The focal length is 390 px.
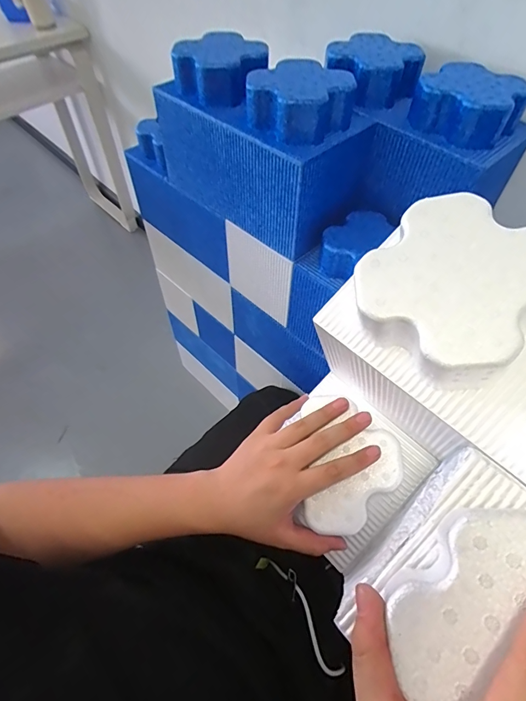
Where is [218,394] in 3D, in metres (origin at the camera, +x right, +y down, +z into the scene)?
(-0.184, 0.182, 1.614)

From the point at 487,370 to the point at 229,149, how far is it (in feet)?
1.470

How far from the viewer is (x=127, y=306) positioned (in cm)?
167.4

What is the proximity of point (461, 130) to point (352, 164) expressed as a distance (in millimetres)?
136

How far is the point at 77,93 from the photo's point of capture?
54.23 inches

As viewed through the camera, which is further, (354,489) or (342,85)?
(342,85)

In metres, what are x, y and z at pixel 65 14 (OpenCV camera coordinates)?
(-0.651, -1.108, 1.290)

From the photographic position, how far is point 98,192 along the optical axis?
1.943m

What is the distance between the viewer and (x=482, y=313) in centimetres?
24.7

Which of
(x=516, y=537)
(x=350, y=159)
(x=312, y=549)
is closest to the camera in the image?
(x=516, y=537)

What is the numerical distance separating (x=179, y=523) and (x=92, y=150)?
1.849m

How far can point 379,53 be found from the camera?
1.731 feet

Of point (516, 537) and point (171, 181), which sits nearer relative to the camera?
point (516, 537)

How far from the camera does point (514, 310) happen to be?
24.3cm

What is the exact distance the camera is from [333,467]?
0.363m

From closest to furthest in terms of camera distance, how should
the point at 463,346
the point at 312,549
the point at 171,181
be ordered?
the point at 463,346 → the point at 312,549 → the point at 171,181

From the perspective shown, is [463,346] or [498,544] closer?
[498,544]

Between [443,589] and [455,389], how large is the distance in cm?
13.1

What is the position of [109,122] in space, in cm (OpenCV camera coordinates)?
(-58.3, -86.9, 149.1)

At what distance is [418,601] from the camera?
0.207 meters

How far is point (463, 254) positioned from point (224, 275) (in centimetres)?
54.3

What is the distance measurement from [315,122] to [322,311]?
0.873 ft

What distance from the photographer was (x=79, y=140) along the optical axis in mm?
1690
